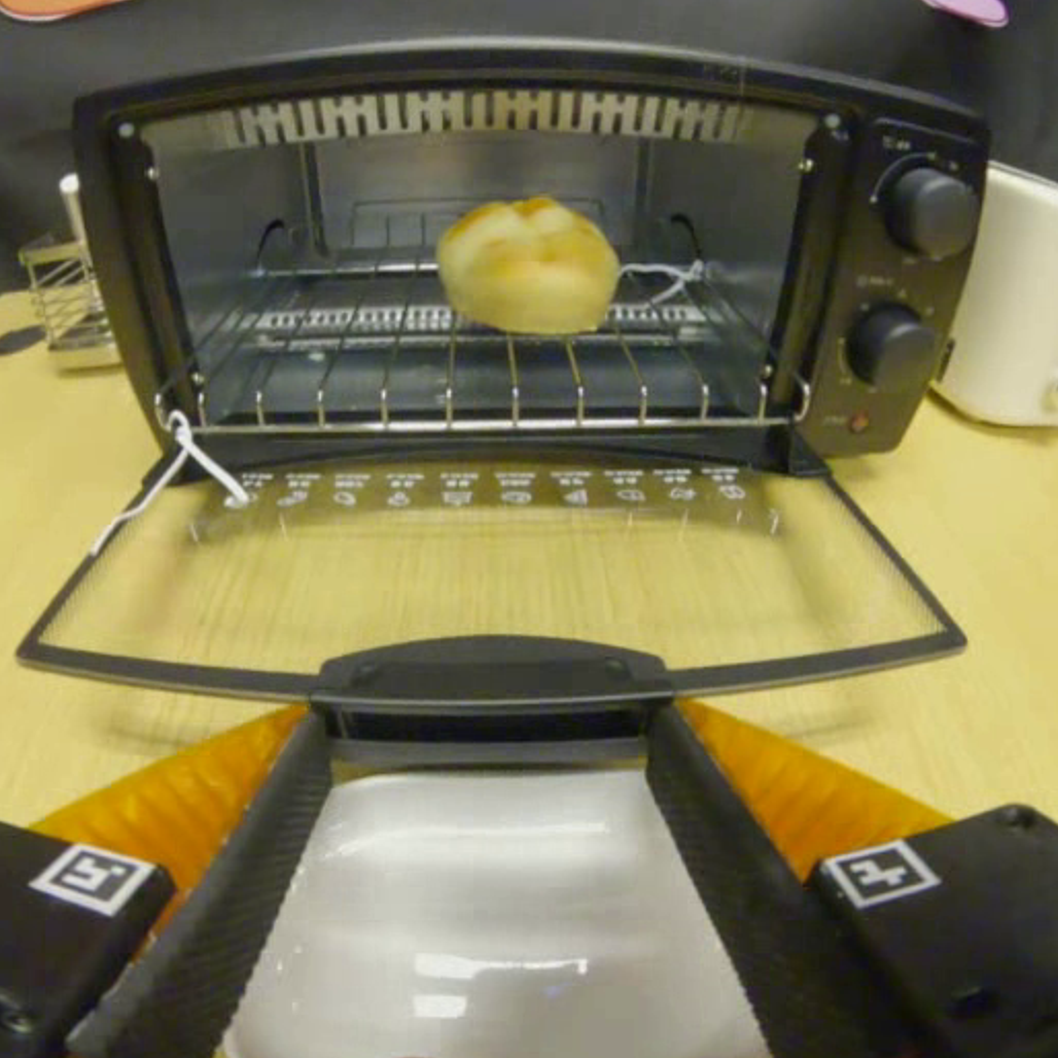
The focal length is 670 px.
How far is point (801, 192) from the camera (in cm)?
19.6
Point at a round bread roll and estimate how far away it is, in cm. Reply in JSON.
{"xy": [525, 264], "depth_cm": 21.5}
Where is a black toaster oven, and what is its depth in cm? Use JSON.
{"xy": [896, 278], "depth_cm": 20.4}
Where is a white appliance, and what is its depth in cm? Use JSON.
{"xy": [1042, 299], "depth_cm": 25.0}
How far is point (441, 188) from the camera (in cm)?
38.5
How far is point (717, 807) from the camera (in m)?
0.098
